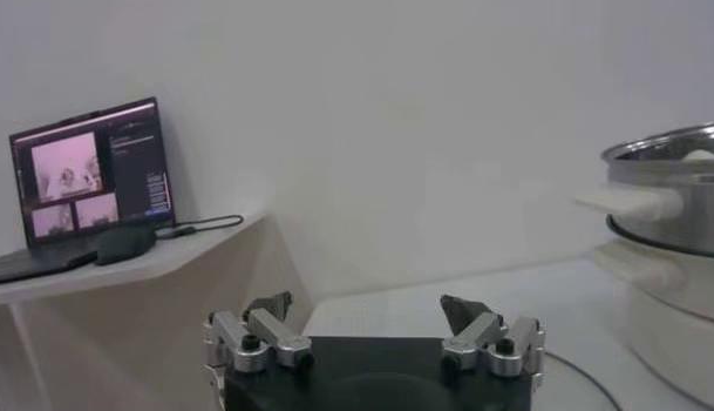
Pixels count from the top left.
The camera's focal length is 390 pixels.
From the camera's viewpoint, the closer of the surface at (586, 120) and the surface at (625, 248) is the surface at (625, 248).
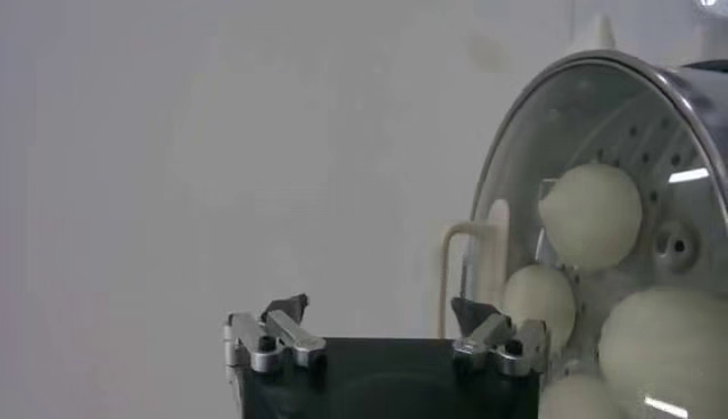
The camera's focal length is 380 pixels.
From the camera's viewpoint, the closer of the surface at (416, 109) and the surface at (537, 192) is the surface at (537, 192).
